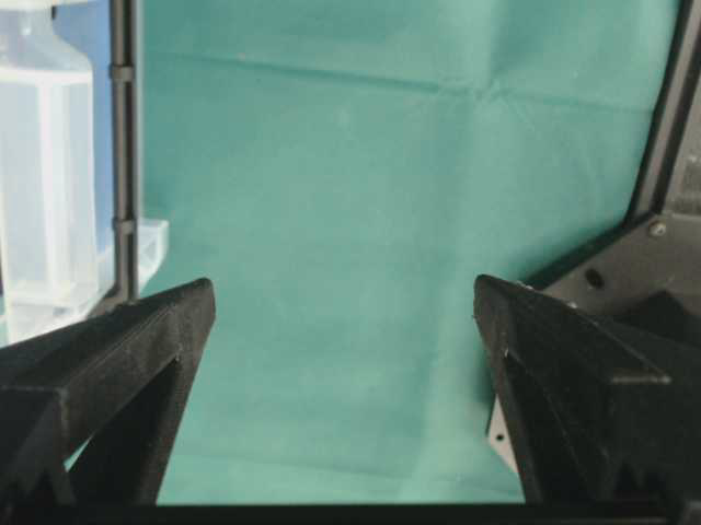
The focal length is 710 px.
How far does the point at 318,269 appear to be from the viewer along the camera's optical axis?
0.402 m

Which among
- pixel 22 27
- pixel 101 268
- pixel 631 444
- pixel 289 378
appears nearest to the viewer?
pixel 631 444

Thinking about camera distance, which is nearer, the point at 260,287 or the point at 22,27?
the point at 22,27

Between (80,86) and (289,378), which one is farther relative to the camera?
(289,378)

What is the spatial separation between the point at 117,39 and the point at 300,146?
0.131 metres

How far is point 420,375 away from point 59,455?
34.8cm

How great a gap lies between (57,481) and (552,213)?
0.337m

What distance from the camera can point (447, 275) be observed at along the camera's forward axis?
1.316ft

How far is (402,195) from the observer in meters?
0.385

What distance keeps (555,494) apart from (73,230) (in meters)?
0.172

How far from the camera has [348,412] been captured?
1.428ft

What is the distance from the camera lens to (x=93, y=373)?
0.098m

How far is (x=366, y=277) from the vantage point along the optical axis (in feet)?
1.321

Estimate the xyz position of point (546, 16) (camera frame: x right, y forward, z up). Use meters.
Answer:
(0.098, 0.350, 0.126)

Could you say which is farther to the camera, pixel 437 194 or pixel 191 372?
pixel 437 194

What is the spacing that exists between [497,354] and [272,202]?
262 millimetres

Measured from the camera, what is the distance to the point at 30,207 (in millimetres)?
218

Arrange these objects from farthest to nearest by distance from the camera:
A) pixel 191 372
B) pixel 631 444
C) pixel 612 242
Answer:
pixel 612 242
pixel 191 372
pixel 631 444

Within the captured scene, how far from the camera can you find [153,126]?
1.229 ft

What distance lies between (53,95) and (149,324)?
4.70 inches

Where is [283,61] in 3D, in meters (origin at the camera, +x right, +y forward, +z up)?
(-0.032, 0.361, 0.107)

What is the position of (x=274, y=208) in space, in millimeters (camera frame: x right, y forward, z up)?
(-40, 389, 35)

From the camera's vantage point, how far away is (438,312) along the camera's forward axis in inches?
16.11
